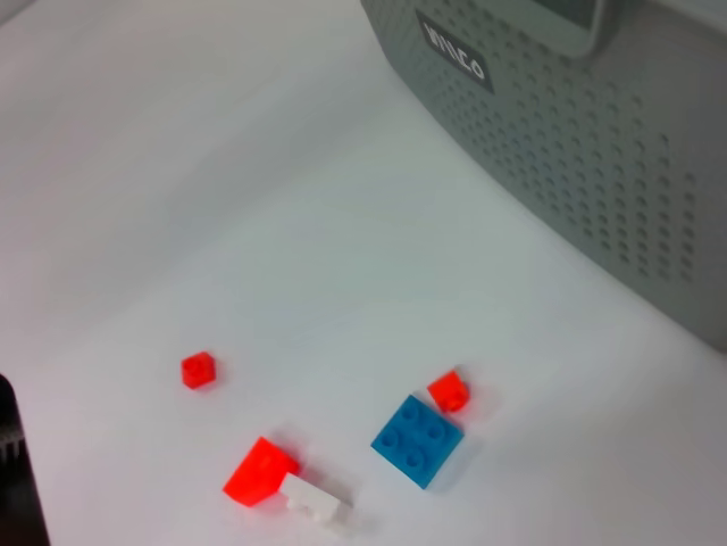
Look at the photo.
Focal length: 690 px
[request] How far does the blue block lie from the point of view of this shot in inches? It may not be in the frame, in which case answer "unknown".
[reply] 12.6
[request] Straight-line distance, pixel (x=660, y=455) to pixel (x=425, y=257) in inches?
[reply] 6.0
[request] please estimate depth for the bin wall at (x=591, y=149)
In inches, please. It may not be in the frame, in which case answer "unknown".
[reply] 9.9
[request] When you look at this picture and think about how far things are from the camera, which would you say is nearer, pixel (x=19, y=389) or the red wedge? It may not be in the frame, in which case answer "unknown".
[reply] red wedge
